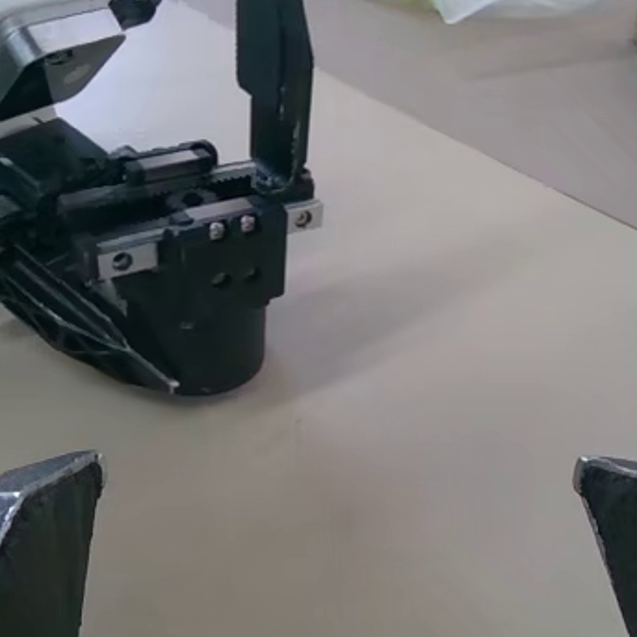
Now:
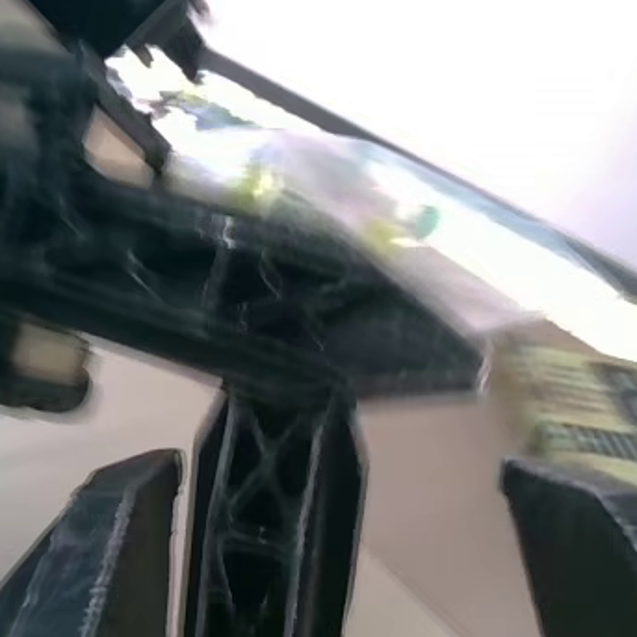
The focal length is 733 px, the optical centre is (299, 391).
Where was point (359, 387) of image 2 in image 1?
moved
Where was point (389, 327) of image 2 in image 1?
moved
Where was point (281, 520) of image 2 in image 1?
moved
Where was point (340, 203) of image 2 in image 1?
out of view
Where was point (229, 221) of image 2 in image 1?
moved
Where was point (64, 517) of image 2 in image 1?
on the gripper
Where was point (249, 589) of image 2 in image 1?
moved
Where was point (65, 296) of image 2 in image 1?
moved
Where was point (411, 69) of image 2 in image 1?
out of view
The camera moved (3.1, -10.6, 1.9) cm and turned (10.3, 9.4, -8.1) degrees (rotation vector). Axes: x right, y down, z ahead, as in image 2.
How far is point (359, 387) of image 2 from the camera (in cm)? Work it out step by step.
Same point in image 1: it moved, so can't triangulate
Estimated depth ≈ 10.6 cm
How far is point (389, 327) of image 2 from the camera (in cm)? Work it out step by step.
Same point in image 1: it moved, so can't triangulate
Estimated depth ≈ 11.1 cm
